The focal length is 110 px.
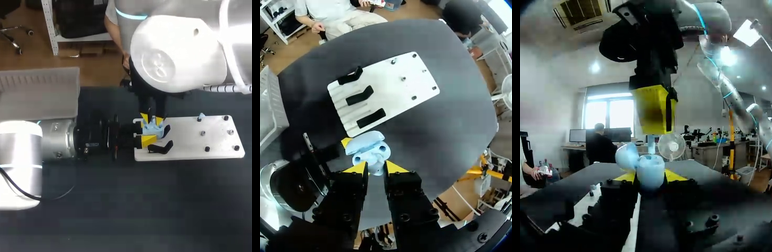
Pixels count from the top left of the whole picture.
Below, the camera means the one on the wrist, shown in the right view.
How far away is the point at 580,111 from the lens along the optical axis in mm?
2891

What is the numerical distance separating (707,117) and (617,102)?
8.567ft

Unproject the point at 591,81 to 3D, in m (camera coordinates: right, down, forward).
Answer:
(-1.535, -1.254, 2.632)

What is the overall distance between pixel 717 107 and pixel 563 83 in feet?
14.501

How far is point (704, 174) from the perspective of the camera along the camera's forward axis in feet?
1.299

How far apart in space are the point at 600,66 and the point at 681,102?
2249 millimetres

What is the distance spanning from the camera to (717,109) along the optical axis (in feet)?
9.060

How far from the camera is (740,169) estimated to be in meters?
1.180

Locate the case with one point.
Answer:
(650, 171)

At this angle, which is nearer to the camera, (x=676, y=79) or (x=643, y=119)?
(x=643, y=119)

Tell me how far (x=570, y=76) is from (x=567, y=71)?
221 millimetres

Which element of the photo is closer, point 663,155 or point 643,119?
point 643,119

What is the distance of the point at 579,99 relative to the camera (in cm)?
293.0

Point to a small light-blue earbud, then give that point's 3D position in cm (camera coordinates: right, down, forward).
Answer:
(650, 142), at (0.4, 1.6, 11.0)

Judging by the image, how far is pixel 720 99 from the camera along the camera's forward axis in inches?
109.67

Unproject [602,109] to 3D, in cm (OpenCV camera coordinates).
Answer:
(-126.2, -48.4, 302.7)

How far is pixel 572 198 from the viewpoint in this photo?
0.686 ft

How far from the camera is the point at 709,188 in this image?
0.263m

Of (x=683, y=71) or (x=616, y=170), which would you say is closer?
(x=616, y=170)
